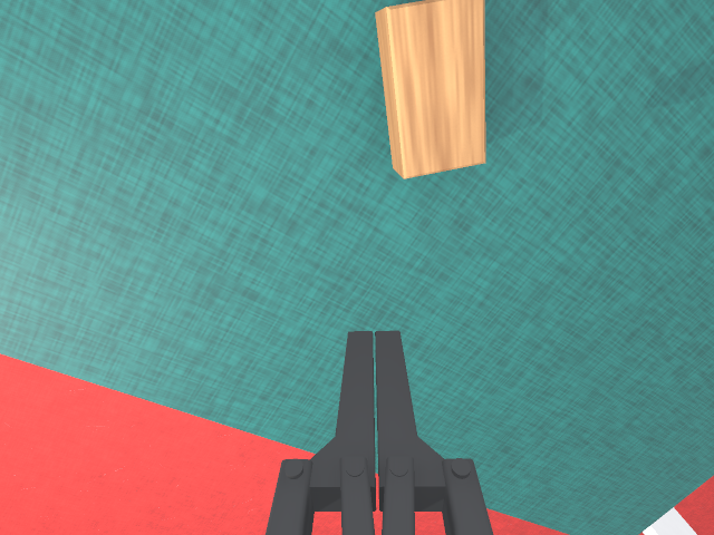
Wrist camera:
**Give me the depth of the point at (189,400).**
The image puts the point at (189,400) at a depth of 29.5cm.

**Give me the depth of the point at (503,229).**
The image puts the point at (503,229) at a depth of 27.2cm.

**Give me the depth of the block located at (434,84).**
The image puts the block located at (434,84) at a depth of 19.9cm.

**Give me the depth of the point at (388,222).**
The image puts the point at (388,222) at a depth of 25.8cm.

**Give me the depth of the point at (212,148).**
The image puts the point at (212,148) at a depth of 22.3cm.

